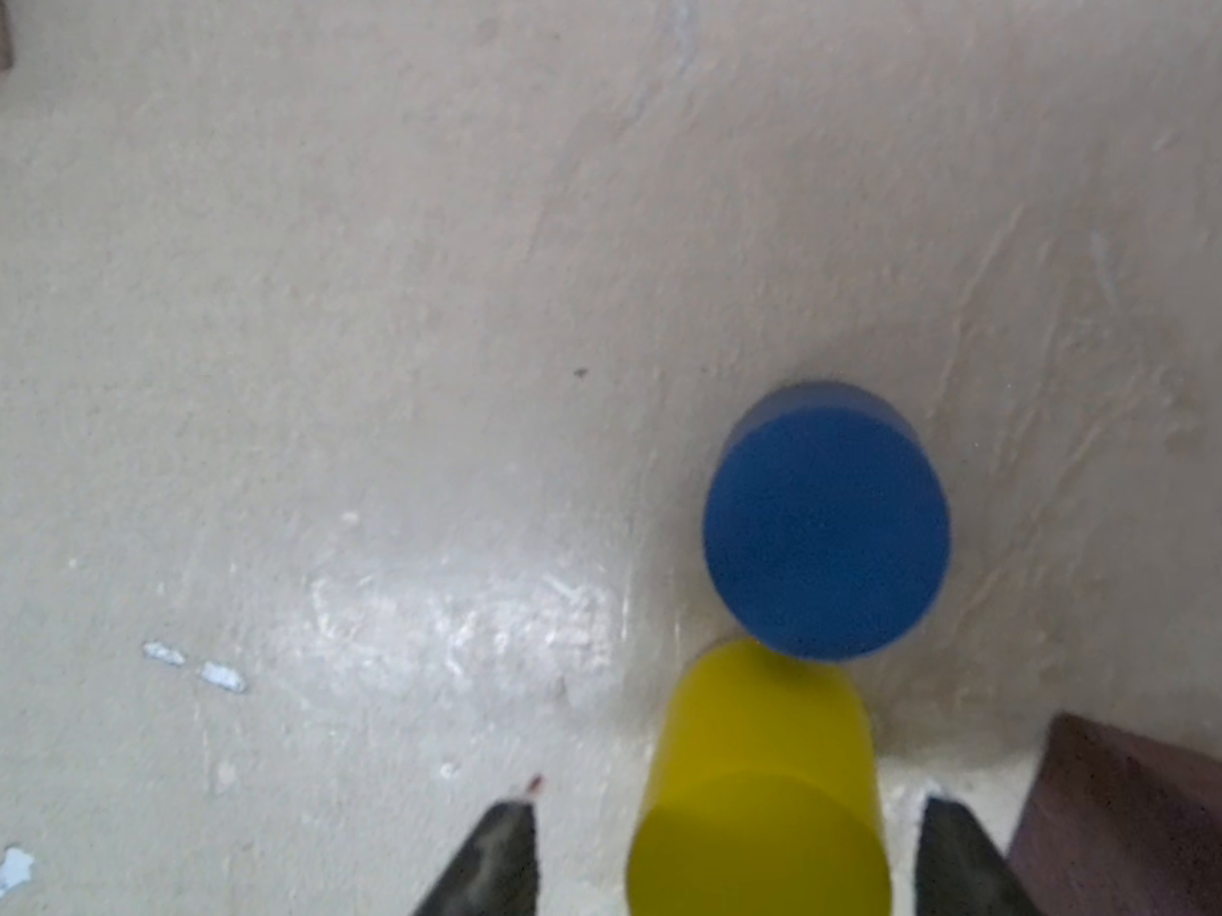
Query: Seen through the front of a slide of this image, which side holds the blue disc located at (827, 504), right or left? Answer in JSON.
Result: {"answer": "right"}
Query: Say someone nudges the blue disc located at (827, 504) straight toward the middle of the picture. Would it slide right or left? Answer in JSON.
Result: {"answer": "left"}
